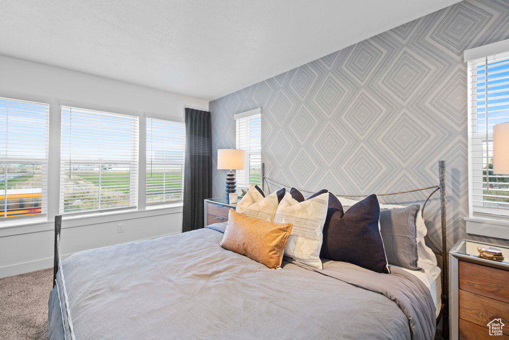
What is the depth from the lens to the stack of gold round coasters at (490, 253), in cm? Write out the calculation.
Edge pixels: (478, 251), (503, 256)
True span across the line of sight ≈ 14.6 cm
Apparent span = √((503 − 478)² + (256 − 251)²) = 25 px
Focal length ≈ 240 px
Distance from the camera = focal length × true span / apparent span = 240 × 14.6 / 25 = 140.2 cm
